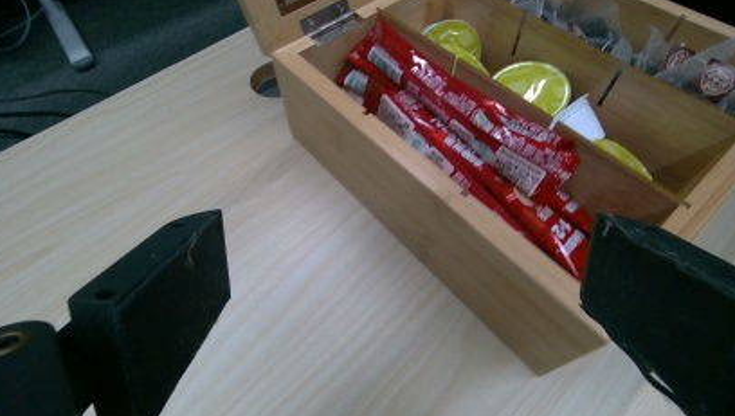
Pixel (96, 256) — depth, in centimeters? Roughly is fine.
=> I'd say 25 cm.
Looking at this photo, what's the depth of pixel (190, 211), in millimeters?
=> Roughly 270 mm from the viewpoint.
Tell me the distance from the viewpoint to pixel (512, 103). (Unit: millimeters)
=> Its depth is about 219 mm.
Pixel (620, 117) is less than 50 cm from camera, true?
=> Yes.
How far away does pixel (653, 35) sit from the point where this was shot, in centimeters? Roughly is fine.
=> It's about 25 cm away.
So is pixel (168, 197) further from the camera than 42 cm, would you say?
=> No.
